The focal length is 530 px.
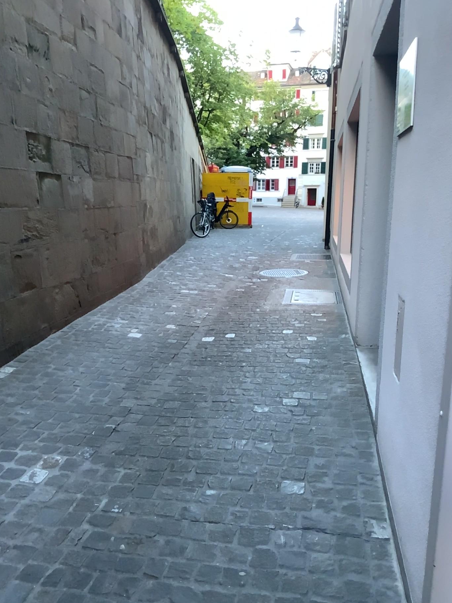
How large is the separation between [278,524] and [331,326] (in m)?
2.76

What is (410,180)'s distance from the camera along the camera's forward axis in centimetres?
175

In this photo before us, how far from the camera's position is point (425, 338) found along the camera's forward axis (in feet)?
5.12

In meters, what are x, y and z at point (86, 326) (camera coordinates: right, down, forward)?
(-1.23, 0.22, 4.65)

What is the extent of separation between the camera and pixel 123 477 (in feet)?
7.77

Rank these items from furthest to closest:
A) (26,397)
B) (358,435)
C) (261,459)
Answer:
(26,397) > (358,435) > (261,459)

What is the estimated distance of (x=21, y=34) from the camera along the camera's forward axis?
13.2 ft

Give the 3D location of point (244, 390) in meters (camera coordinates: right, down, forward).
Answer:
(0.11, 0.56, 3.30)

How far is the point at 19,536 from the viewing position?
199cm

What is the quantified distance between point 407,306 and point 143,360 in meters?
2.47

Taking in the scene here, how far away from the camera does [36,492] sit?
2262mm

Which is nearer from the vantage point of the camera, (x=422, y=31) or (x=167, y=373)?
(x=422, y=31)

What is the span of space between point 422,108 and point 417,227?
0.36 m

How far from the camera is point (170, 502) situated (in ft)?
7.14

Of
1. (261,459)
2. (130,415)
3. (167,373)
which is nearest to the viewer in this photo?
(261,459)

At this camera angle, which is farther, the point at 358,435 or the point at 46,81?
the point at 46,81

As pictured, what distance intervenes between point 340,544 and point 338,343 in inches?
92.8

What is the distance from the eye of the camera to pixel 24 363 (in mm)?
3774

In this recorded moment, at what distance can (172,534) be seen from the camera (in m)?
1.97

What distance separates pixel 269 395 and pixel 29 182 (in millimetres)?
2471

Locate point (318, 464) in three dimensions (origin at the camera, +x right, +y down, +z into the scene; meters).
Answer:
(0.42, 0.74, 2.41)

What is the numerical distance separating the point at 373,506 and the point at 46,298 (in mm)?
3173

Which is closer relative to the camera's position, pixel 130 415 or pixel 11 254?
pixel 130 415
